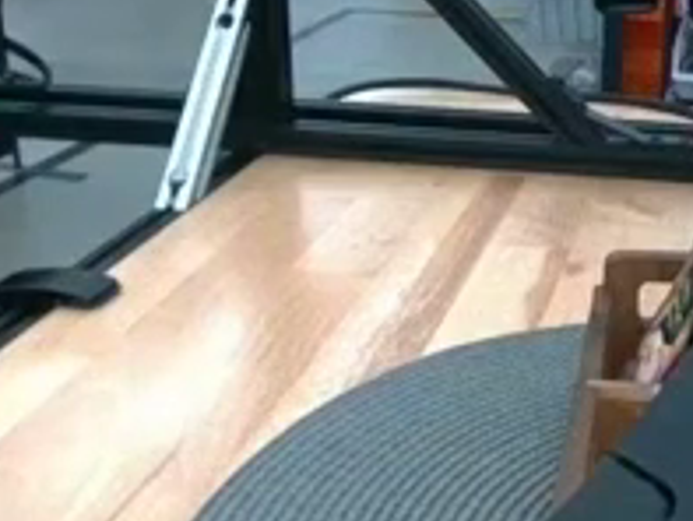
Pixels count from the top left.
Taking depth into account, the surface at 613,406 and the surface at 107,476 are 0.19 m apart.
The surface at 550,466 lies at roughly 0.43 m from the camera.
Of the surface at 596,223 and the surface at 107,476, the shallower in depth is the surface at 107,476.
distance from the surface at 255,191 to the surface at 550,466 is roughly 0.34 m
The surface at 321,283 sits 0.60 m from the camera.
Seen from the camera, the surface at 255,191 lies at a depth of 0.73 m.
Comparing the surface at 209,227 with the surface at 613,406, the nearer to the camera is the surface at 613,406.
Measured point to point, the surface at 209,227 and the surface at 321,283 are 0.11 m apart.
